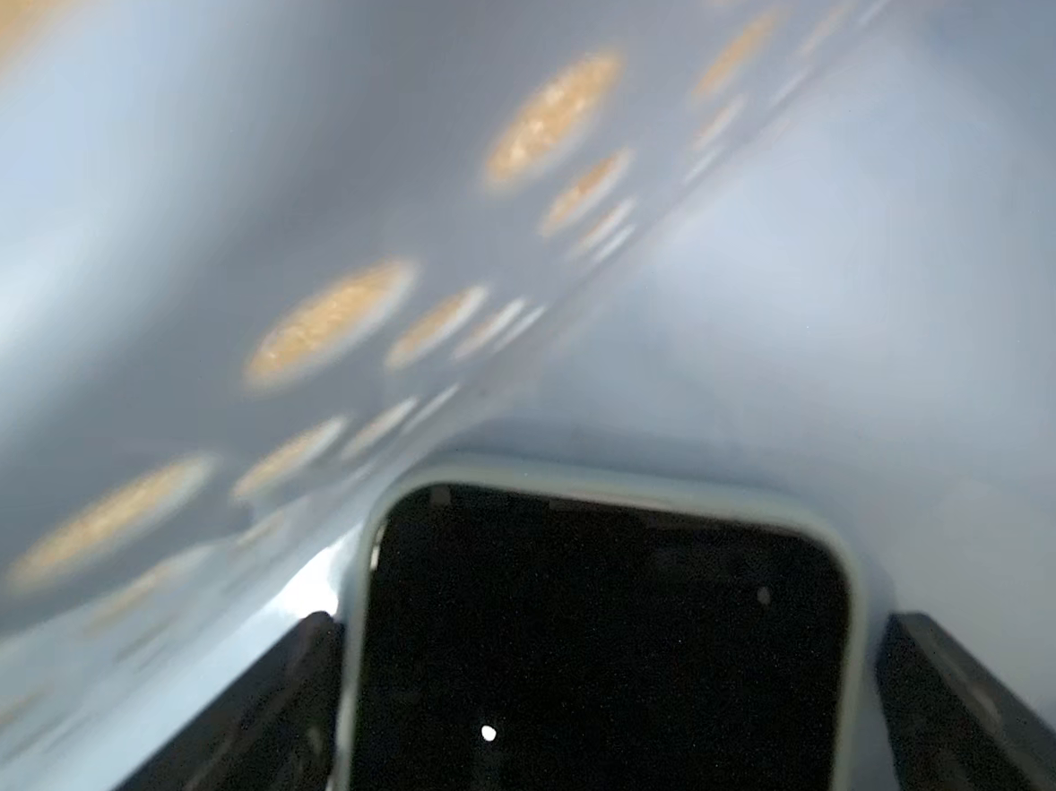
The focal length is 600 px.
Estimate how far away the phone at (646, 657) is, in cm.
8.7
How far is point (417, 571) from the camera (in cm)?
8.7
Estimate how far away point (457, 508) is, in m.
0.087
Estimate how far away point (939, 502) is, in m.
0.096
